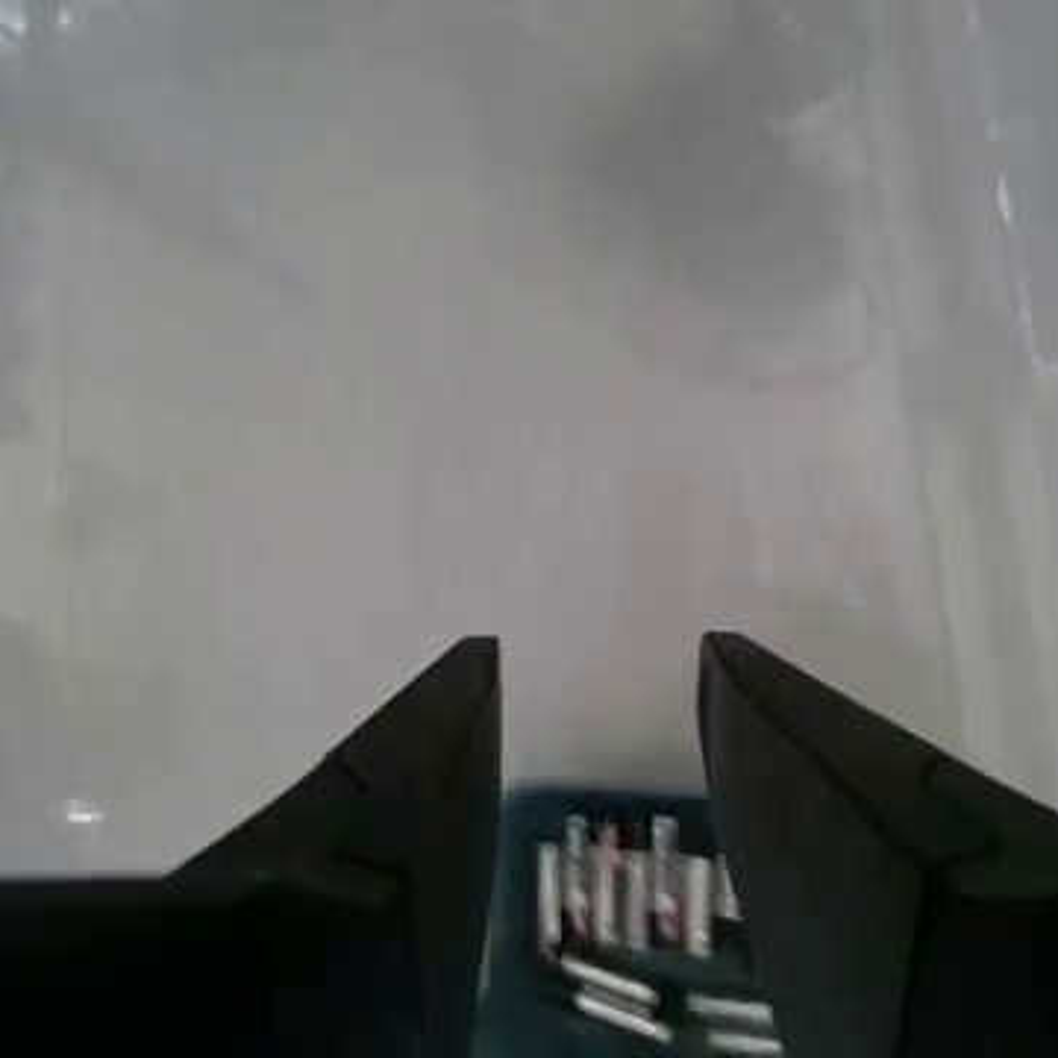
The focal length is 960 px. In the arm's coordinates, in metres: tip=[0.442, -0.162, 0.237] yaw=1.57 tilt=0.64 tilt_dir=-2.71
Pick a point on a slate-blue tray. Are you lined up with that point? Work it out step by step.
Slate-blue tray: at (624, 880)
Where the gripper would land, going straight down: (743, 719)
Gap right in the image: about -0.041 m
Gap up in the image: about -0.052 m
Image right, in the arm's axes = (cos(yaw), sin(yaw)) = (cos(1.57), sin(1.57)) = (0.001, 1.000)
Image up, in the arm's axes = (-sin(yaw), cos(yaw)) = (-1.000, 0.001)
Move = gap right * image right + gap up * image up = -0.041 * (0.001, 1.000) + (-0.052) * (-1.000, 0.001) = (0.052, -0.041) m
New position = tip + move = (0.442, -0.162) + (0.052, -0.041) = (0.494, -0.203) m
Distance to move = sqrt(0.052^2 + (-0.041)^2) = 0.066 m
Lined up (within 0.02 m)? 0.066 >= 0.02, so no
